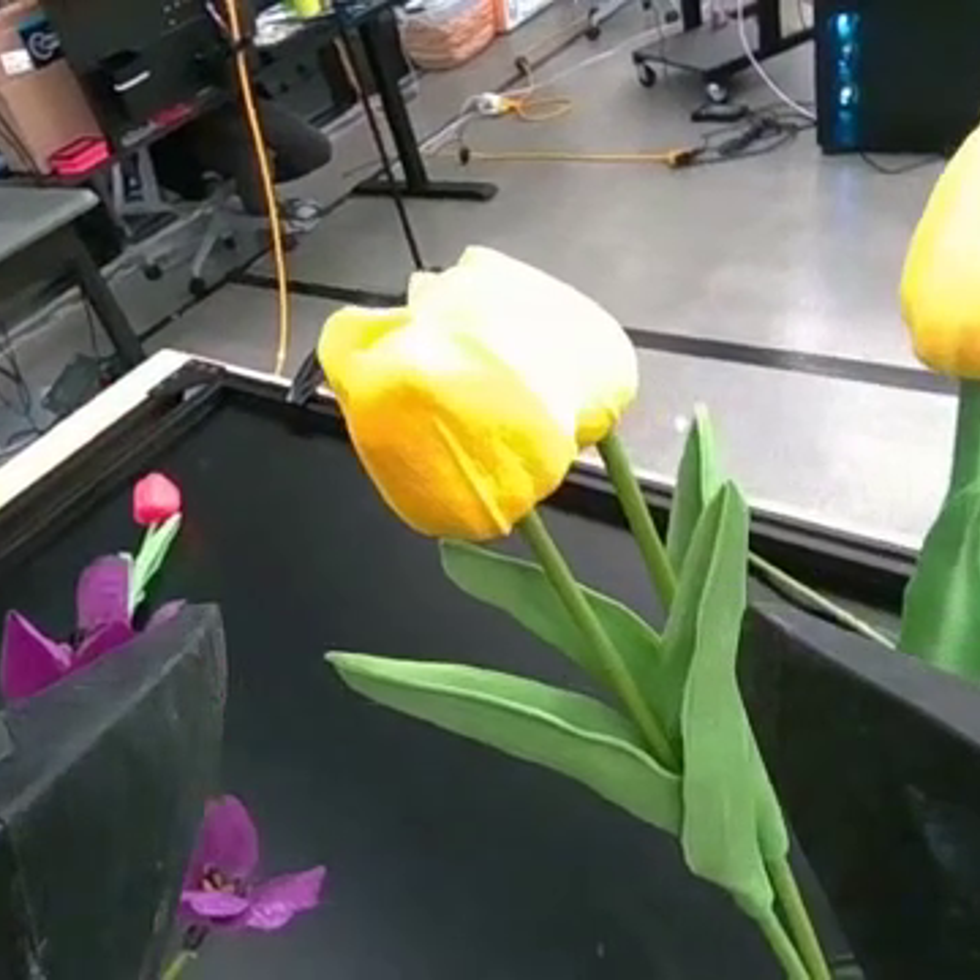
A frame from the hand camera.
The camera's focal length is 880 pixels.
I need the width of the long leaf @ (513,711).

Somewhere near 0.6 in.

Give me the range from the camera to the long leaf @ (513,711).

About 6.8 in.

